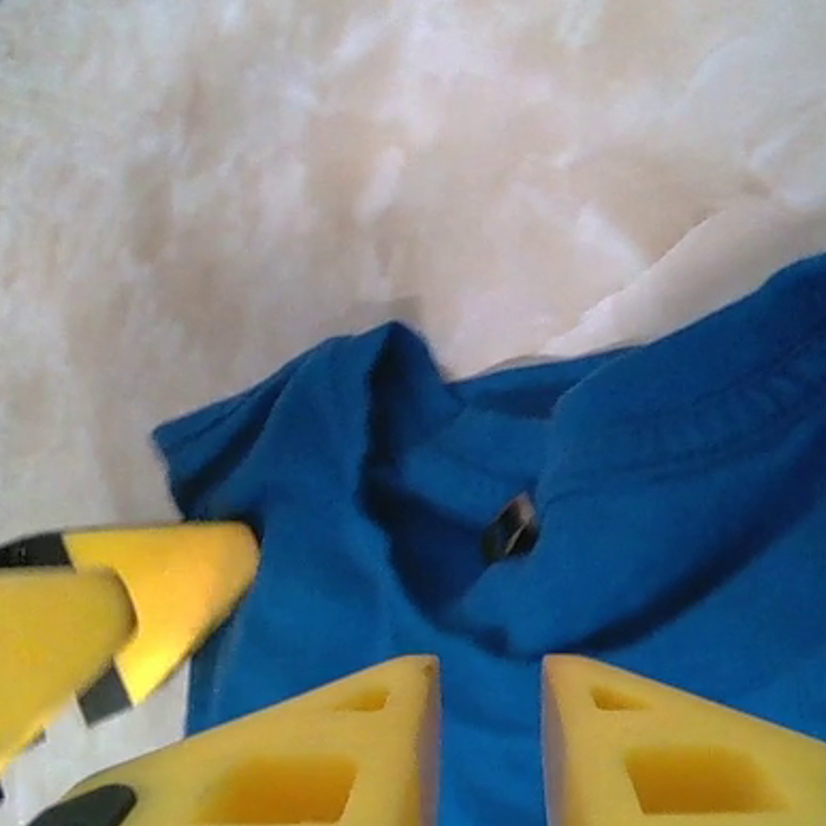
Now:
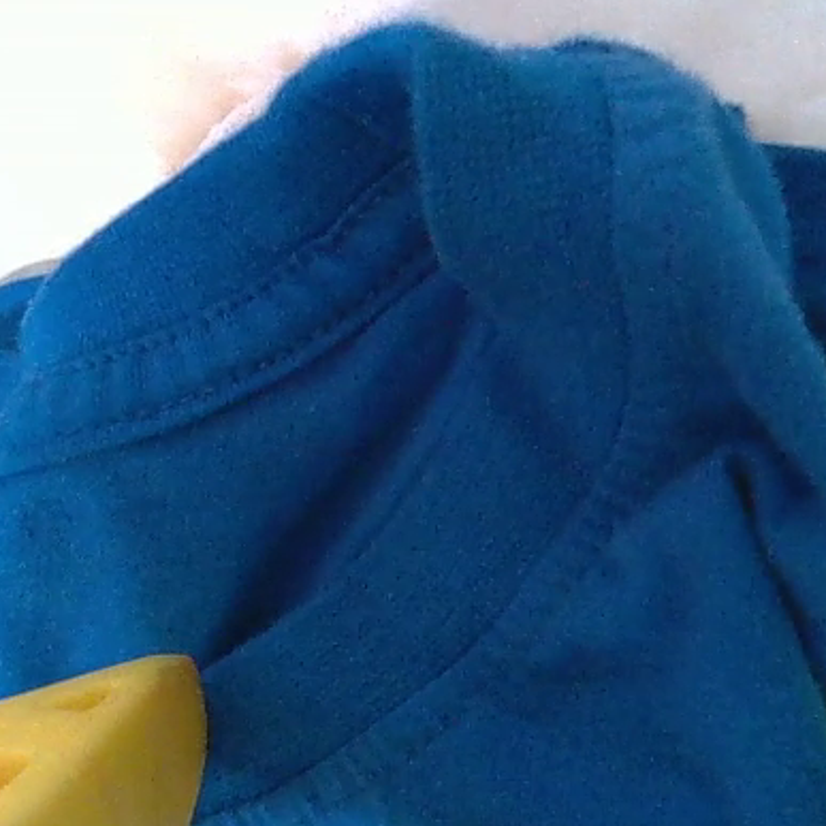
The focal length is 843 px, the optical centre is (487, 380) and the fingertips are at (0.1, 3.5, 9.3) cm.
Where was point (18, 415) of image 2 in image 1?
[574, 458]
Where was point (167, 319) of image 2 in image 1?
[674, 408]
